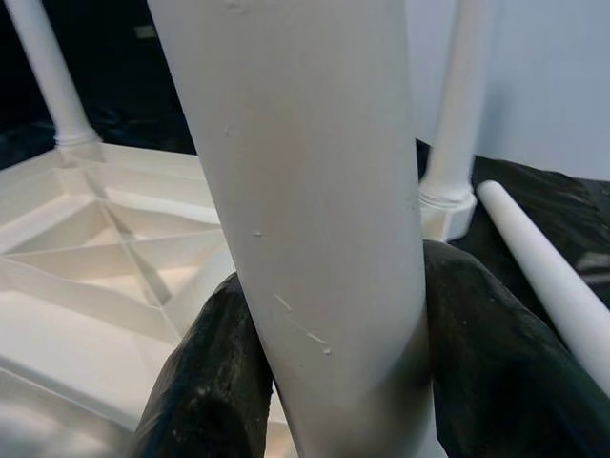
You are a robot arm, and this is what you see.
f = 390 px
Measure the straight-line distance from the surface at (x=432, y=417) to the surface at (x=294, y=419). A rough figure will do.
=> Roughly 1 inch.
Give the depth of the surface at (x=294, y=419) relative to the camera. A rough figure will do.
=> Roughly 3 inches.
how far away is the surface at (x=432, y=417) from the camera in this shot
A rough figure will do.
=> Roughly 3 inches.
